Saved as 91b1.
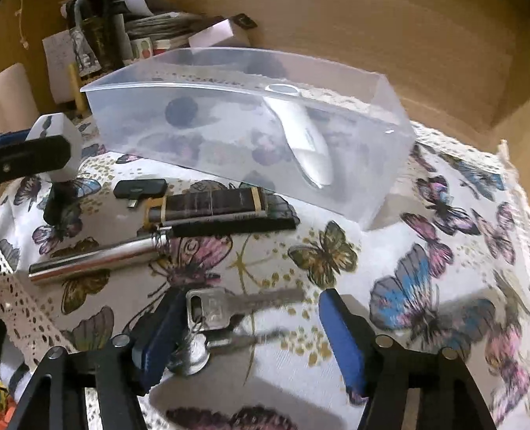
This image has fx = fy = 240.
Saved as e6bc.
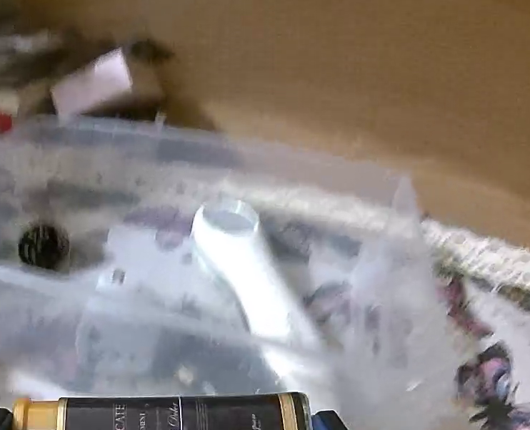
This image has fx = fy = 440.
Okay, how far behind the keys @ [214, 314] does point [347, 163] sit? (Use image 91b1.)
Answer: around 2.9 cm
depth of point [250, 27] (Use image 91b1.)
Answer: around 31.1 cm
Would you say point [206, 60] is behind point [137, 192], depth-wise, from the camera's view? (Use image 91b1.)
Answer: yes
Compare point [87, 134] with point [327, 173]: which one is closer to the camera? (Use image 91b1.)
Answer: point [327, 173]
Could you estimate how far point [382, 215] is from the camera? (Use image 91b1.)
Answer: around 16.6 cm
